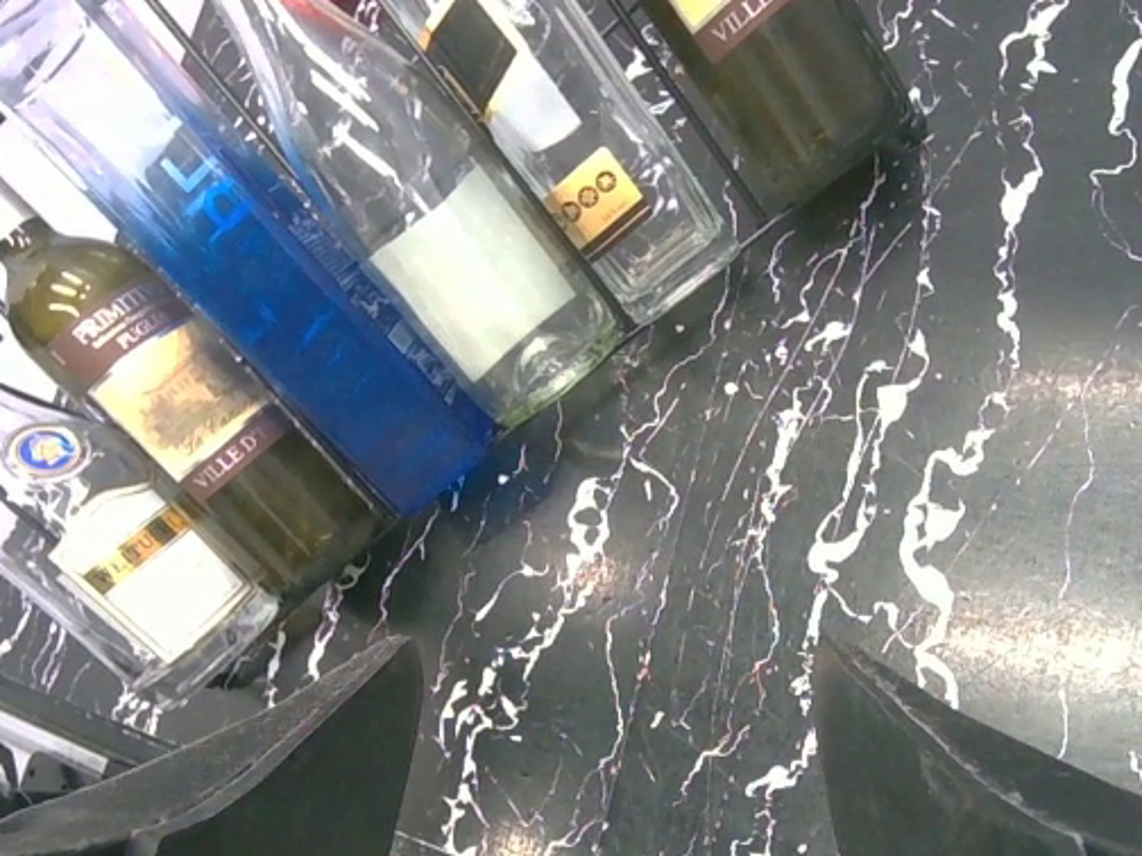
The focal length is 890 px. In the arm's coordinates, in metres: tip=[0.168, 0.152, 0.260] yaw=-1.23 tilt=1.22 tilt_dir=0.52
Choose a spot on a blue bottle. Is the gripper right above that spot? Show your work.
Blue bottle: pixel (73, 62)
Going straight down, the gripper lands at: (898, 764)
Offset right in the picture ≈ -0.268 m
Offset up in the picture ≈ 0.281 m
Picture right, in the arm's axes = (cos(yaw), sin(yaw)) = (cos(-1.23), sin(-1.23)) = (0.334, -0.942)
Picture up, in the arm's axes = (-sin(yaw), cos(yaw)) = (0.942, 0.334)
Move = offset right * picture right + offset up * picture up = -0.268 * (0.334, -0.942) + 0.281 * (0.942, 0.334) = (0.175, 0.346) m
Target = tip + move = (0.168, 0.152) + (0.175, 0.346) = (0.343, 0.498) m
Length of the move = sqrt(0.175^2 + 0.346^2) = 0.388 m
Lined up (within 0.02 m)? 0.388 >= 0.02, so no
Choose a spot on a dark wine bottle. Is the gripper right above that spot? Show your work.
Dark wine bottle: pixel (94, 315)
Going straight down, the gripper lands at: (898, 764)
Offset right in the picture ≈ -0.321 m
Offset up in the picture ≈ 0.207 m
Picture right, in the arm's axes = (cos(yaw), sin(yaw)) = (cos(-1.23), sin(-1.23)) = (0.334, -0.942)
Picture up, in the arm's axes = (-sin(yaw), cos(yaw)) = (0.942, 0.334)
Move = offset right * picture right + offset up * picture up = -0.321 * (0.334, -0.942) + 0.207 * (0.942, 0.334) = (0.088, 0.372) m
Target = tip + move = (0.168, 0.152) + (0.088, 0.372) = (0.256, 0.524) m
Length of the move = sqrt(0.088^2 + 0.372^2) = 0.382 m
Lined up (within 0.02 m)? 0.382 >= 0.02, so no
